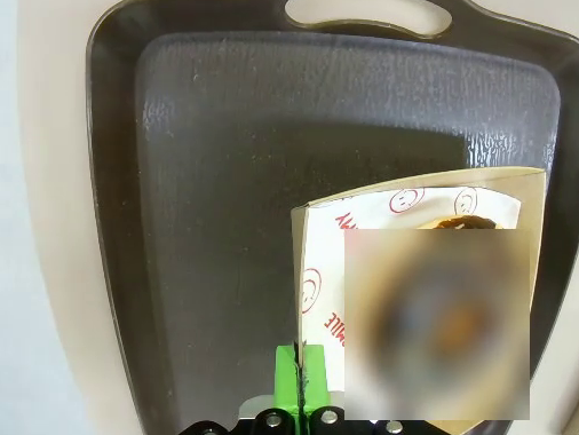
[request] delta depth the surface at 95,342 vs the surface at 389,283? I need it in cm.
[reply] Something like 13.0 cm.
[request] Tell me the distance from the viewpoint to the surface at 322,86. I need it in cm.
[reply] 21.4 cm or so.
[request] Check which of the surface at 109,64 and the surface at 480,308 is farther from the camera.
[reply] Farther: the surface at 109,64
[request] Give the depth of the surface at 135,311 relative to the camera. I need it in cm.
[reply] Its depth is about 25.1 cm.
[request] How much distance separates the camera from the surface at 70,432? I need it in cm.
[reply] I'd say 155.8 cm.
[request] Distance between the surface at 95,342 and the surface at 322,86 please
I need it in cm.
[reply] My estimate is 23.8 cm.
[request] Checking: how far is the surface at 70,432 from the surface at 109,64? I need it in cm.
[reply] Somewhere around 196.4 cm.
